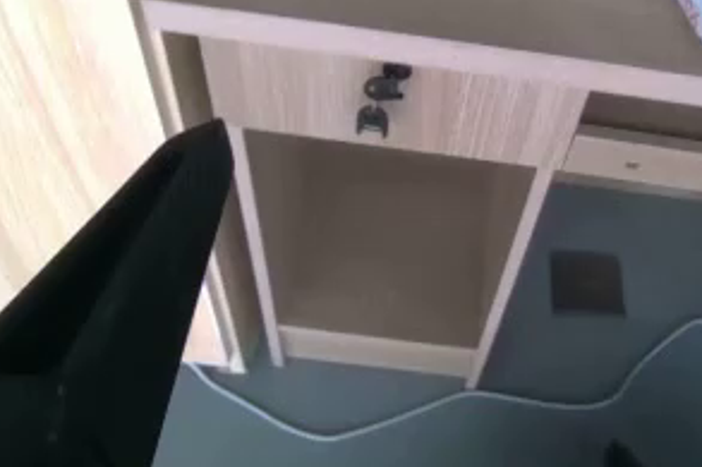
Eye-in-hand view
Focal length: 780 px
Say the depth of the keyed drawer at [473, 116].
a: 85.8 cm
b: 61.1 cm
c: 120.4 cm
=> b
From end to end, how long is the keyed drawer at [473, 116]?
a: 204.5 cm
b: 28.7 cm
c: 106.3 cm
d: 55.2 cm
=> b
